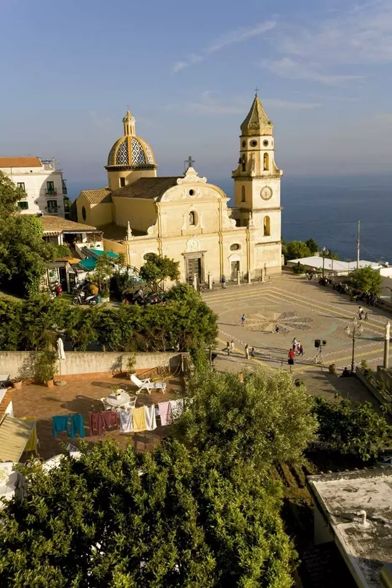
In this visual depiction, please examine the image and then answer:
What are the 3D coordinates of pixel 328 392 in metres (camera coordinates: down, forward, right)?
(4.36, 21.92, 5.86)

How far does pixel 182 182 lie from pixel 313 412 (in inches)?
1096

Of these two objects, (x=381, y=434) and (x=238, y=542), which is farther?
(x=381, y=434)

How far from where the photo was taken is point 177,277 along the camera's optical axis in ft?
123

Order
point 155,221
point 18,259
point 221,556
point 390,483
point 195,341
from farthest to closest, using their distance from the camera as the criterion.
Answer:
point 155,221
point 18,259
point 195,341
point 390,483
point 221,556

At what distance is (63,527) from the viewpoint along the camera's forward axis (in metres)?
8.02

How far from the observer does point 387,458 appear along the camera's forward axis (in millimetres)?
15953

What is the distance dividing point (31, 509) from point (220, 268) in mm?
35819

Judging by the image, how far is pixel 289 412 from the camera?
1384cm

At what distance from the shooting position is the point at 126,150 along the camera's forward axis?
50.3m

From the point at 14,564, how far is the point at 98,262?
25.6 metres

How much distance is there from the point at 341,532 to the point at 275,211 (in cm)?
3842

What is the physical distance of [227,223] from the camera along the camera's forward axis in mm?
43188

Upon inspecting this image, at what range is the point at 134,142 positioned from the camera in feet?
167

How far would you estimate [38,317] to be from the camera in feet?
69.6

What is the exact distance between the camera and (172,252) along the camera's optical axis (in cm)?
4100

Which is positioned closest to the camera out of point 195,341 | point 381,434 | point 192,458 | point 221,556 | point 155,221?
point 221,556

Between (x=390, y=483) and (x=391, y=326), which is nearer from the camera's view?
(x=390, y=483)

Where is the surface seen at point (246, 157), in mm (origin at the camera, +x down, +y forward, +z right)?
(-12767, 46125, 4671)

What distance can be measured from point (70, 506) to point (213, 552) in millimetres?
2522

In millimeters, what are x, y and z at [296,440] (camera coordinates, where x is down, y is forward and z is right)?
(3974, 13383, 2719)

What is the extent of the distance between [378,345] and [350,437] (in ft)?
44.3
